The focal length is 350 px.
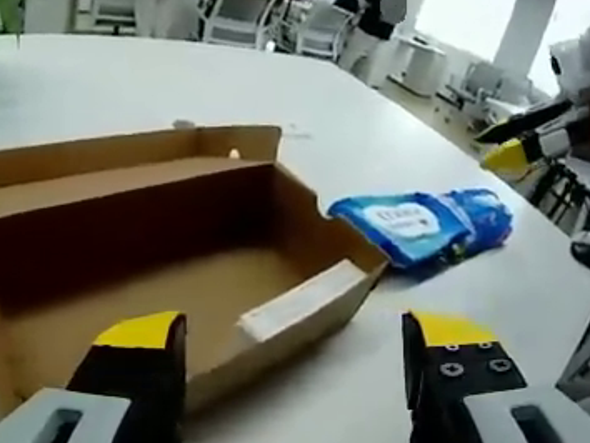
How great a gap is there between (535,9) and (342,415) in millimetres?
5407

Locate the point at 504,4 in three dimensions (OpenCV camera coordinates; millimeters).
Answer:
(3063, -2983, 3668)

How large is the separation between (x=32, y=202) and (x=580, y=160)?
111.4 cm

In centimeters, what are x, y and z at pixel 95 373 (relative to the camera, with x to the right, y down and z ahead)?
(-5.0, 4.1, 7.3)

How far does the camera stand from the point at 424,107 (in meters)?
3.956

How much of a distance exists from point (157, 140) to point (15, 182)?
18.8cm

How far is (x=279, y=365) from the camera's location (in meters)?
0.266

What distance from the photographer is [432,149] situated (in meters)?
0.785

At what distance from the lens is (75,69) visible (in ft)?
1.931

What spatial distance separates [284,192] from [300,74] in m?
0.738

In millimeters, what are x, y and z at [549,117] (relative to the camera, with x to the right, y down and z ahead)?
(292, -105, 312)

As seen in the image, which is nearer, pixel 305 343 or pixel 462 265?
pixel 305 343

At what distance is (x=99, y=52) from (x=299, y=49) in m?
2.683

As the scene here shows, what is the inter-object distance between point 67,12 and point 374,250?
10.344 feet

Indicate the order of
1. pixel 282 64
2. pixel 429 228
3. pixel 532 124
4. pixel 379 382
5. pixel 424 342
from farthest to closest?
pixel 282 64, pixel 429 228, pixel 532 124, pixel 379 382, pixel 424 342

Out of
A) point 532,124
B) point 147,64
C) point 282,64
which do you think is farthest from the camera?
point 282,64

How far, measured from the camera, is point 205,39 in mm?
2414

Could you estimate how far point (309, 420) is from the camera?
241mm

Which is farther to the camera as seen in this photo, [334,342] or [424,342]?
[334,342]

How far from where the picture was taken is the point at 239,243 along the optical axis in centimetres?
36.7

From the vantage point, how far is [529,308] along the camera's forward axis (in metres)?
0.401

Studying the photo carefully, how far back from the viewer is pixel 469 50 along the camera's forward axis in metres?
4.297

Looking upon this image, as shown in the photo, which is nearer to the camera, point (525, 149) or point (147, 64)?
point (525, 149)
